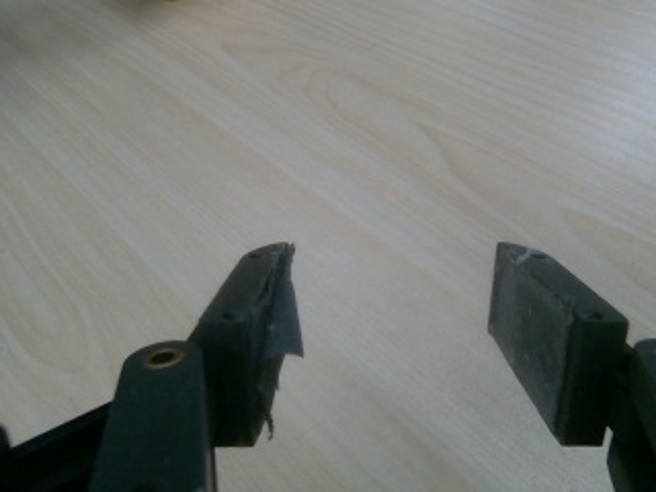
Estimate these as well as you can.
(1) Depth check: is point (554, 240) in front of point (244, 150) from the camera's point of view?
Solution: yep
(2) Tell me whether point (493, 382) is closer to the camera than point (447, 138).
Solution: yep
(3) Who's farther from the camera here, point (7, 60) or point (624, 290)?
Solution: point (7, 60)
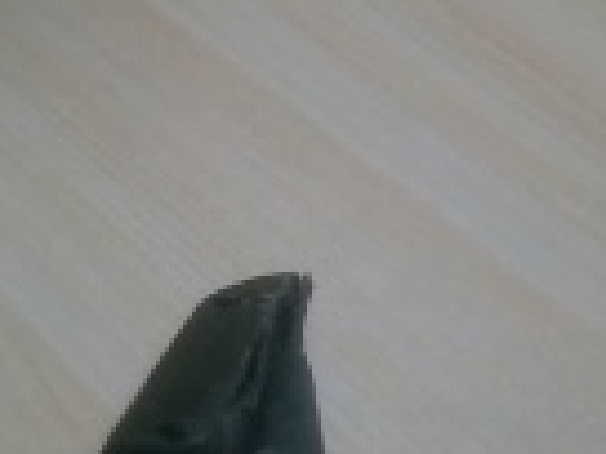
(4) Tell me whether point (412, 447) is closer to the camera than point (33, 340).
Solution: yep
(5) Who's farther from the camera here, point (184, 82) or point (510, 247)?
Solution: point (184, 82)
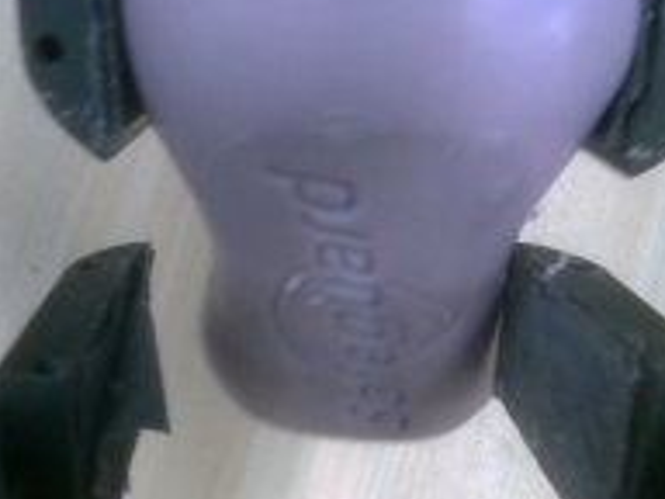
(6) Tell me whether point (507, 341) is closer to the camera than point (403, 161).
Solution: nope
(7) Who's farther from the camera here, point (448, 407) or point (479, 476)?
Solution: point (479, 476)
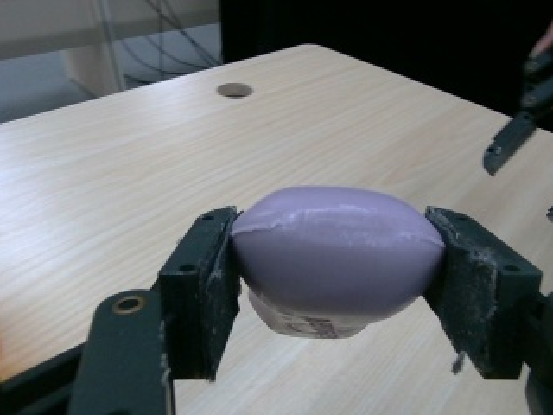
(8) Tell me whether point (146, 92) is closer to the camera than point (158, 217).
Solution: nope
(9) Who's farther from the camera here, point (413, 132) or point (190, 348)?
Solution: point (413, 132)
